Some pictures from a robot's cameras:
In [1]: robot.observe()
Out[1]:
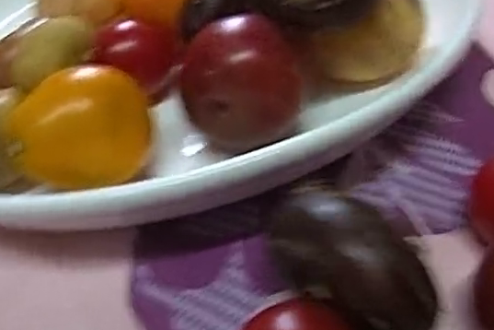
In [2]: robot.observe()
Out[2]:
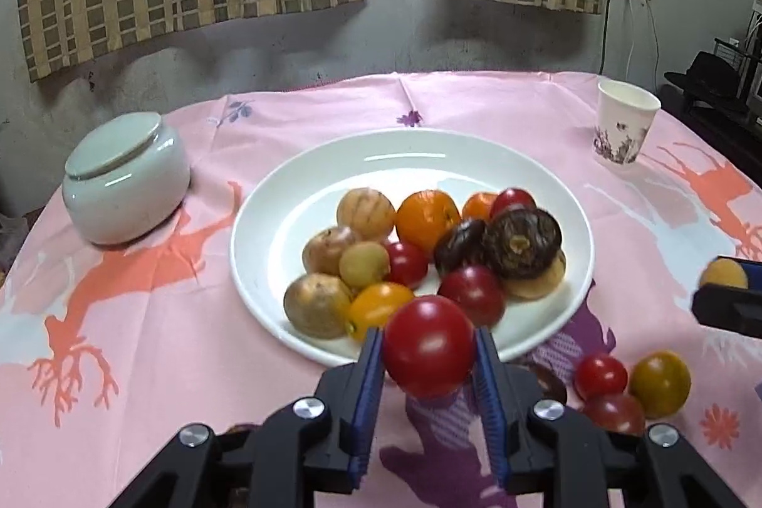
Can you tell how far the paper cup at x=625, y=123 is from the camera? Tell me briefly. 344 millimeters.
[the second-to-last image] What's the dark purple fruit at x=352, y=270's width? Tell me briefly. Roughly 22 millimeters.
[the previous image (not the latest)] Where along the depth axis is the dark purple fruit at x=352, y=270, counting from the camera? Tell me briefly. 110 millimeters or so.
